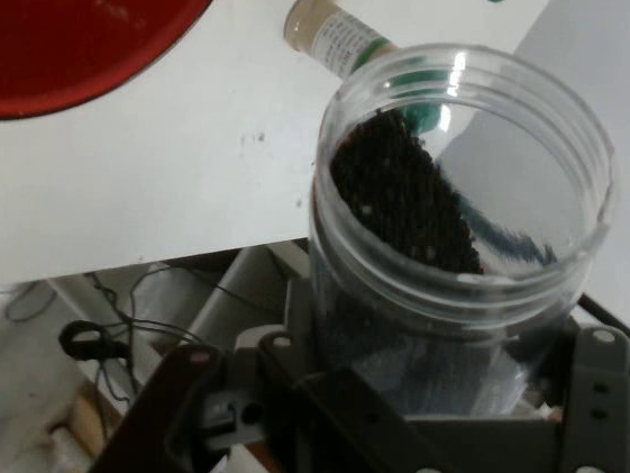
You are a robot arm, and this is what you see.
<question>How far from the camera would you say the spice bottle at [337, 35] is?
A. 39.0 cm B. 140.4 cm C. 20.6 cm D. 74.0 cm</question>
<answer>A.</answer>
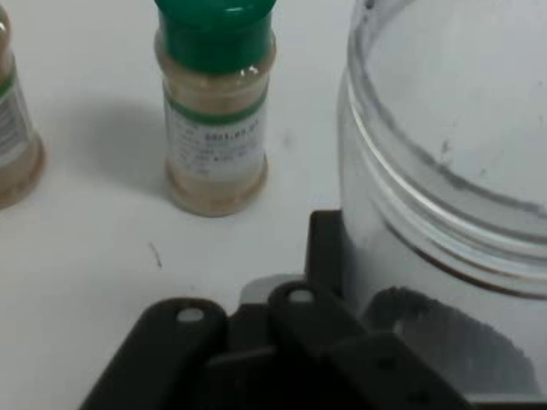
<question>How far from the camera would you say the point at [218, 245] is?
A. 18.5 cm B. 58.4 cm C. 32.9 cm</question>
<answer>C.</answer>
